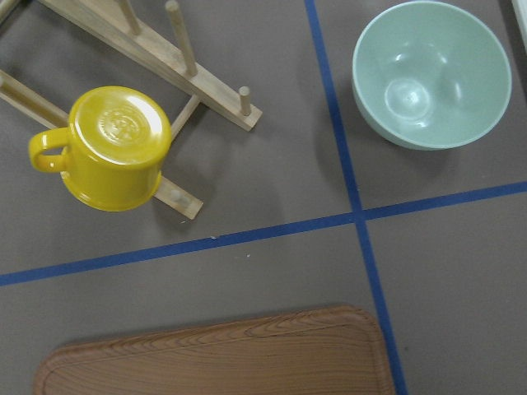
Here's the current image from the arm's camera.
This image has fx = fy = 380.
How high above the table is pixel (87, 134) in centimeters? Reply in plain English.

Its height is 11.5 cm.

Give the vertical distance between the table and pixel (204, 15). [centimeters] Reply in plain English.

Its height is 0.0 cm.

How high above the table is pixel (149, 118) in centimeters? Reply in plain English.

It's 9.7 cm up.

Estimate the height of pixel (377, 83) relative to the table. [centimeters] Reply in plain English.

It's 1.8 cm up.

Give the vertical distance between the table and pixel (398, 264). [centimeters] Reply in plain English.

Its height is 0.0 cm.

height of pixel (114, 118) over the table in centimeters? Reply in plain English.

Its height is 10.7 cm.

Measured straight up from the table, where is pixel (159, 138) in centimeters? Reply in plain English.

Its height is 9.7 cm.

